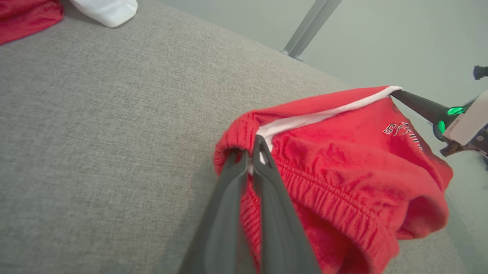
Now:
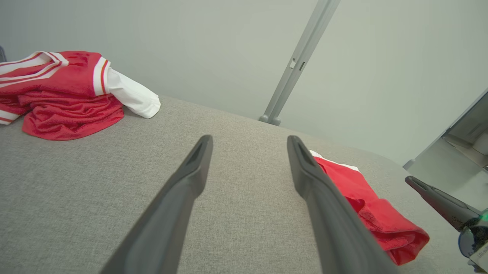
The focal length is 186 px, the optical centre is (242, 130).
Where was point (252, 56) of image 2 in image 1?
out of view
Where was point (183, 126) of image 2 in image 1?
[179, 49]
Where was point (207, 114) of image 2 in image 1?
[218, 35]
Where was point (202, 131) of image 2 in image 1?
[212, 62]
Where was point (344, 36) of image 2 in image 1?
out of view
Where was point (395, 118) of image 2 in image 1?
[434, 74]
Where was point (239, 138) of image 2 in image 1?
[271, 81]
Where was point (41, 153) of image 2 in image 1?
out of view
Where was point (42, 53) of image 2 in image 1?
out of view
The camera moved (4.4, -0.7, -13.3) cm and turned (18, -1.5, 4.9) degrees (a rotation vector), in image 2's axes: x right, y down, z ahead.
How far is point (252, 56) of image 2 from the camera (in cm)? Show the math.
In image 1: out of view, so can't triangulate
Depth by eye: about 63.8 cm
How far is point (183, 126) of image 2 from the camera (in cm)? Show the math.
In image 1: (179, 49)
Lens distortion: small
Without the rotation = (179, 49) rotated by (-18, 1.5, -4.9) degrees = (185, 117)
Disparity in y = 117 - 126 = -9 px, too small to triangulate
Depth by eye: about 32.8 cm
